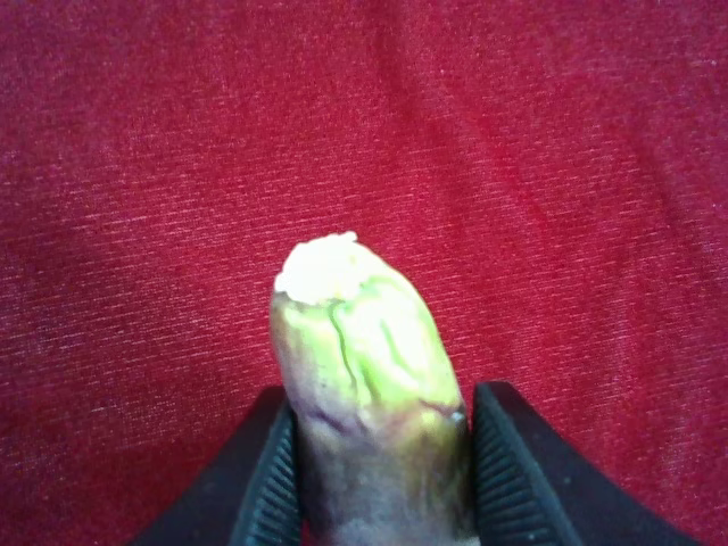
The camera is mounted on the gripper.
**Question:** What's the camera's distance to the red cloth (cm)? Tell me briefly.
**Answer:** The scene depth at the red cloth is 21.9 cm.

